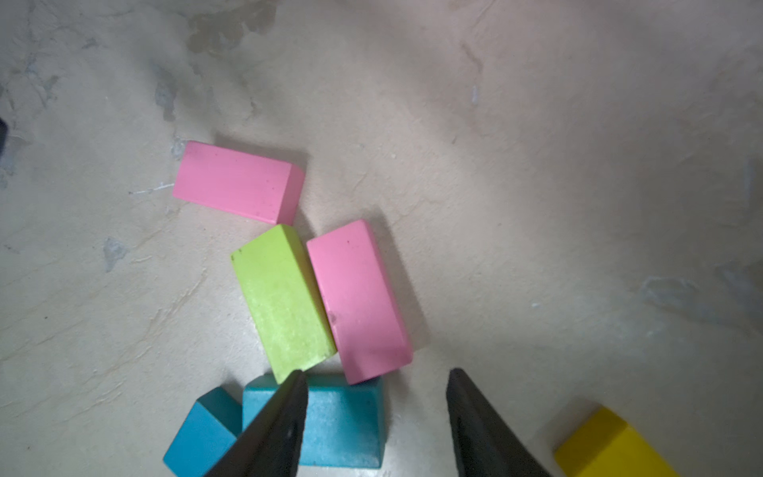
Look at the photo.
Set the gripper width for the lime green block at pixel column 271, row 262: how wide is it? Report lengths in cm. 3.2
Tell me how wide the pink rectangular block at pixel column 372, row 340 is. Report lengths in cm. 3.0
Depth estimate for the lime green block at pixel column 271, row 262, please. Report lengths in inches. 4.9
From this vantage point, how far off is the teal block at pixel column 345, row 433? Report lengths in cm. 11.2
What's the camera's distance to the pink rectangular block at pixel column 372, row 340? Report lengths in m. 0.113
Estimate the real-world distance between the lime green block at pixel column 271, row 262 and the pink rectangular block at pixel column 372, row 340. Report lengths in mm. 56
